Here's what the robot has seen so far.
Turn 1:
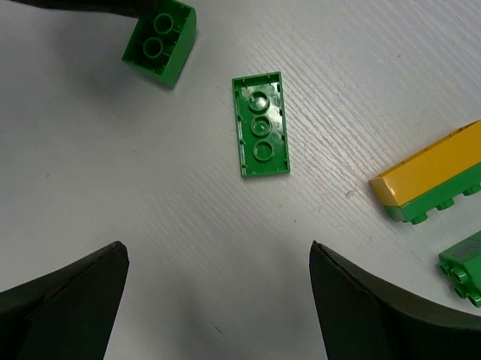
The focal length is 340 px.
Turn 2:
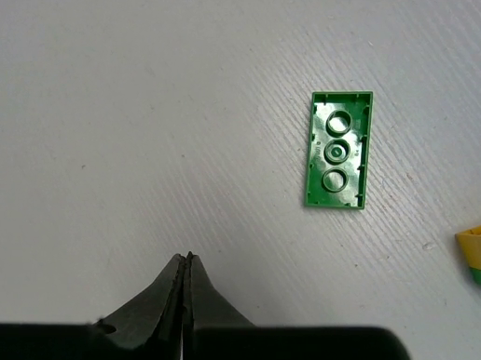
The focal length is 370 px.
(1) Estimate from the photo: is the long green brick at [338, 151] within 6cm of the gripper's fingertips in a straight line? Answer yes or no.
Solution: no
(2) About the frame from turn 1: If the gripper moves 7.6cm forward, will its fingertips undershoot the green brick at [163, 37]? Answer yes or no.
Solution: yes
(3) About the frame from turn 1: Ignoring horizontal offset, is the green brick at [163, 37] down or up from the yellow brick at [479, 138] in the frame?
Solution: up
